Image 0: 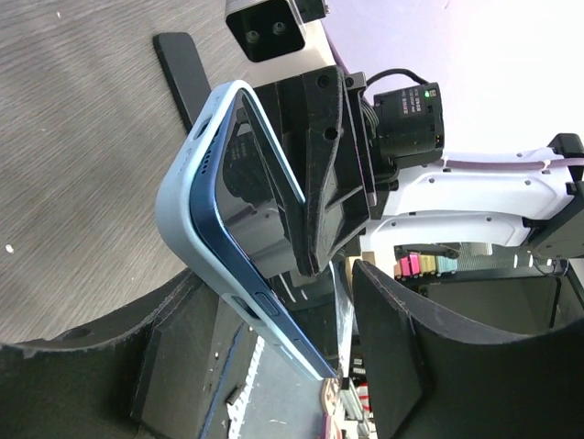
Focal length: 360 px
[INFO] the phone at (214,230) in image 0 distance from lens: 9.7 centimeters
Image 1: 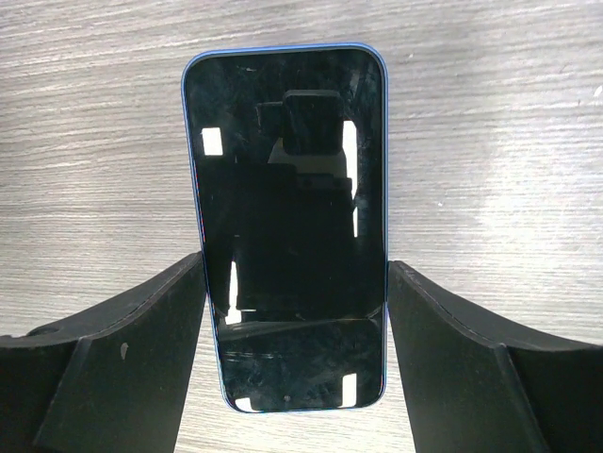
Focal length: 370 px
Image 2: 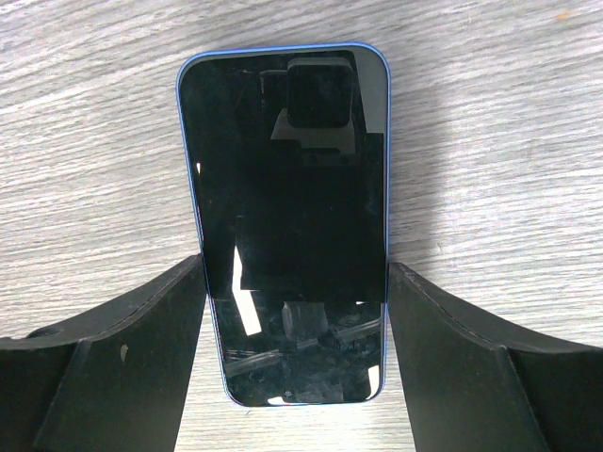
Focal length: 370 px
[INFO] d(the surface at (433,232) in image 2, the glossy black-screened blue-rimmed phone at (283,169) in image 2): 6.3 centimeters
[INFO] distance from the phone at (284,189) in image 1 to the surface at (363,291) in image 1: 4.9 centimeters
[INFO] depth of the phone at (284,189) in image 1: 13.2 centimeters
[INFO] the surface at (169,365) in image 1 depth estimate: 10.7 centimeters
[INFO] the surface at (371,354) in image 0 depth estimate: 11.3 centimeters
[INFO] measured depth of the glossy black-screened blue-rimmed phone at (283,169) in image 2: 12.9 centimeters
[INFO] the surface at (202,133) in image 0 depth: 10.7 centimeters
